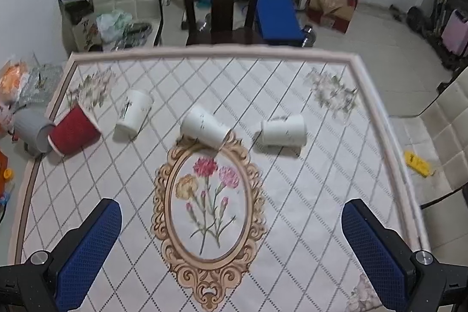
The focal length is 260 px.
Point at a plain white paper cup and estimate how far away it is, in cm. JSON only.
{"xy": [199, 125], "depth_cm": 51.9}
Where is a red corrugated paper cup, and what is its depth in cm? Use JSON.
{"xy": [78, 129], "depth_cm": 49.7}
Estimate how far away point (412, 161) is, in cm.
89.0
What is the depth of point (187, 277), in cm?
40.6
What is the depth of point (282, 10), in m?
1.780
